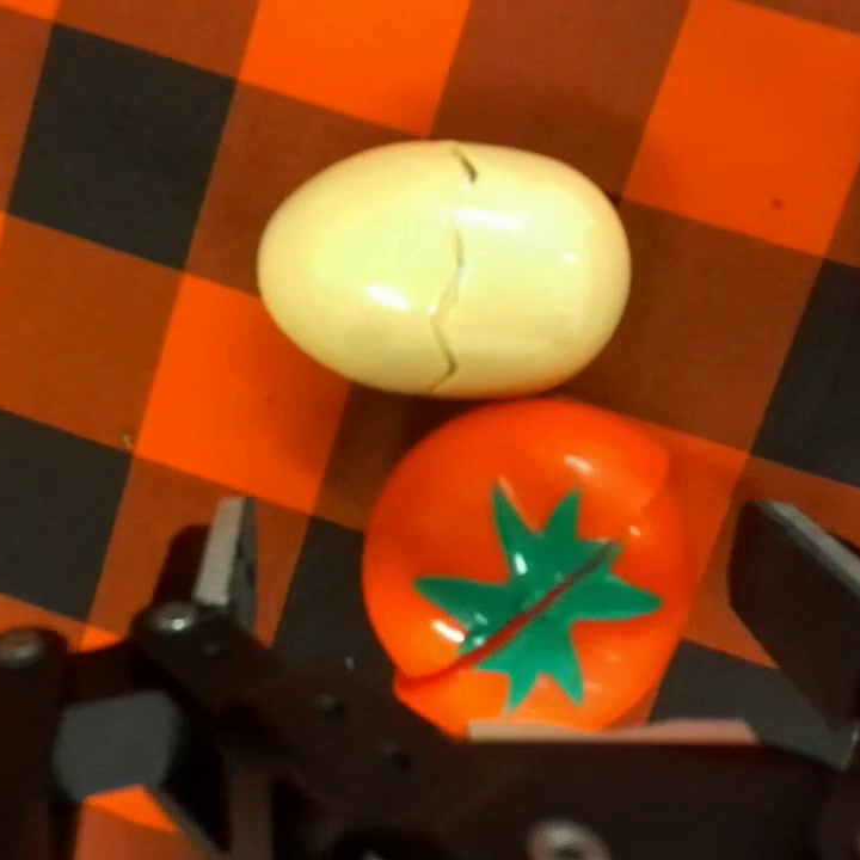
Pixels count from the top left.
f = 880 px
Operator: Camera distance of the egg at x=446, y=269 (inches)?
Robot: 5.5 inches
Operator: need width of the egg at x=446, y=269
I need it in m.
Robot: 0.042 meters
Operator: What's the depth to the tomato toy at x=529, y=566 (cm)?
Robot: 14.4 centimeters
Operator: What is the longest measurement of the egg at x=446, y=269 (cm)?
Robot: 6.3 centimeters
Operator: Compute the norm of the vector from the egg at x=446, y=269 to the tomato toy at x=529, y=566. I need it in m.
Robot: 0.050 meters
